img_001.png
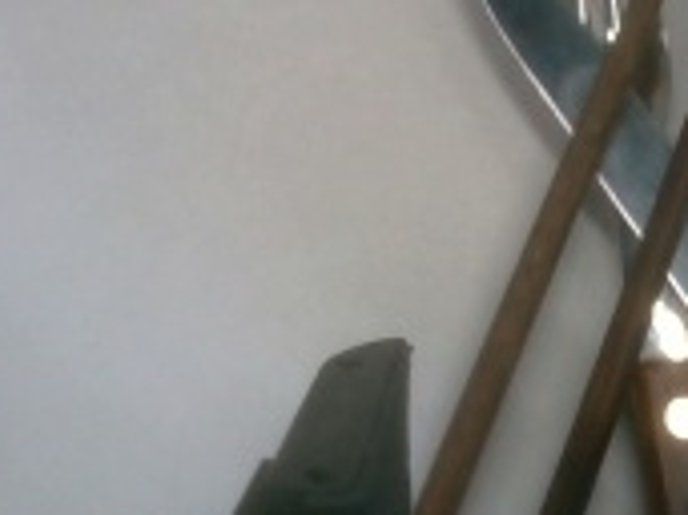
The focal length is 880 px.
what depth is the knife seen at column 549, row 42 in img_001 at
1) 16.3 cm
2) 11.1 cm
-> 1)
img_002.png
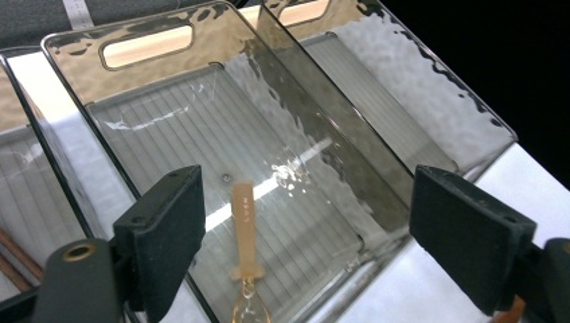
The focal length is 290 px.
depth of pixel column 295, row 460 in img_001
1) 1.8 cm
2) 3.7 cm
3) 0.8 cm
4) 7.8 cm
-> 4)
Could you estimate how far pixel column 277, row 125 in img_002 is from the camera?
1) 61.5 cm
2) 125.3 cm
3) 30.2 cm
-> 3)
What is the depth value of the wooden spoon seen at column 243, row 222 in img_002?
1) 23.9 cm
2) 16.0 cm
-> 1)
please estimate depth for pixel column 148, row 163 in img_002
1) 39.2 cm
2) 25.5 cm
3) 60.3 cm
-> 2)
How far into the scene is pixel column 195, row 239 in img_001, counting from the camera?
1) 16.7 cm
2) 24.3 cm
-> 1)
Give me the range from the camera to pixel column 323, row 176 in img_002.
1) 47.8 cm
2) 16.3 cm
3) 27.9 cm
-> 3)
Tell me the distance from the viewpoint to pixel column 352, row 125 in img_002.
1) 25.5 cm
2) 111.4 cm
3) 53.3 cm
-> 1)
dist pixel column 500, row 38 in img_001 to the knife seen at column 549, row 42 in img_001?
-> 1.1 cm
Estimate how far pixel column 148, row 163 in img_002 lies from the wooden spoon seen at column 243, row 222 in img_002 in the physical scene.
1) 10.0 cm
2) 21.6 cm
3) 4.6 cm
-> 1)
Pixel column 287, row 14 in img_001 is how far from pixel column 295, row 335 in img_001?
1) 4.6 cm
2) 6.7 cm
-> 2)
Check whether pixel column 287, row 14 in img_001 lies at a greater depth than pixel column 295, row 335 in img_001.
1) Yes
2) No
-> 1)
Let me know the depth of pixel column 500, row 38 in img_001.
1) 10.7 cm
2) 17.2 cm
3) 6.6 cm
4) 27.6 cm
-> 2)
